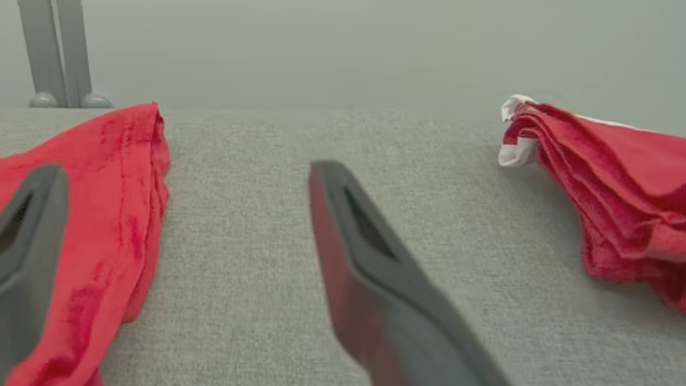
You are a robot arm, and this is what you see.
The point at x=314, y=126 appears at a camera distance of 43.3 cm.
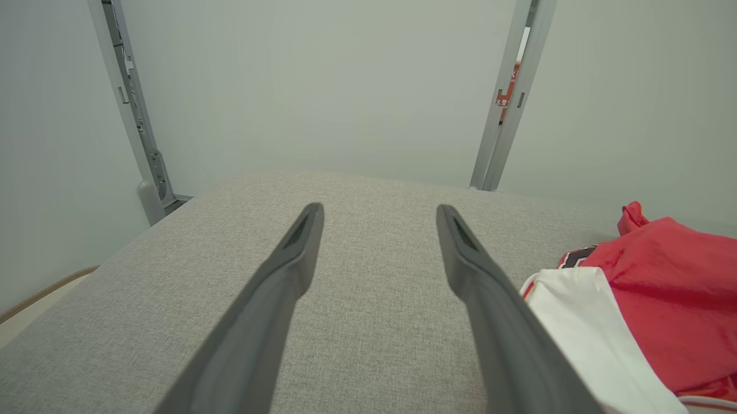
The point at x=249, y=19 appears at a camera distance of 65.3 cm.
